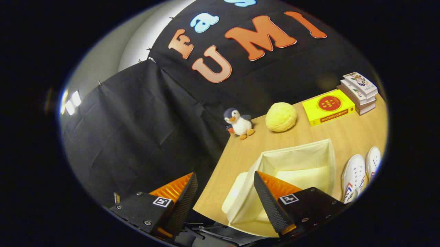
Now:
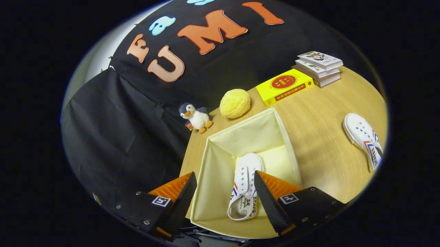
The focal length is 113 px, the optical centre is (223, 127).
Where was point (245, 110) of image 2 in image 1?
[290, 126]
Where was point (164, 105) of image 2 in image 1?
[204, 104]
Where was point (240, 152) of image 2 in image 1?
[284, 167]
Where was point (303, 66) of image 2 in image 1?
[347, 88]
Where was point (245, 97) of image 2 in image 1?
[293, 114]
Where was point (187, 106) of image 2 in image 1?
[233, 112]
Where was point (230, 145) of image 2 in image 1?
[278, 162]
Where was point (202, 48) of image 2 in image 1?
[251, 54]
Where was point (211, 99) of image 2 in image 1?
[255, 106]
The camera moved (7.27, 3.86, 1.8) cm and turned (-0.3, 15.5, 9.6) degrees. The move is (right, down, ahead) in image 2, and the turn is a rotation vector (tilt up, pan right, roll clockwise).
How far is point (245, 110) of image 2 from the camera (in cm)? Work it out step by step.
Match in image 1: (290, 126)
Lens distortion: too large to triangulate
Depth by eye ≈ 52.6 cm
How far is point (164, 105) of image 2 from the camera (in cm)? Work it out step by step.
Match in image 1: (204, 104)
Lens distortion: too large to triangulate
Depth by eye ≈ 93.1 cm
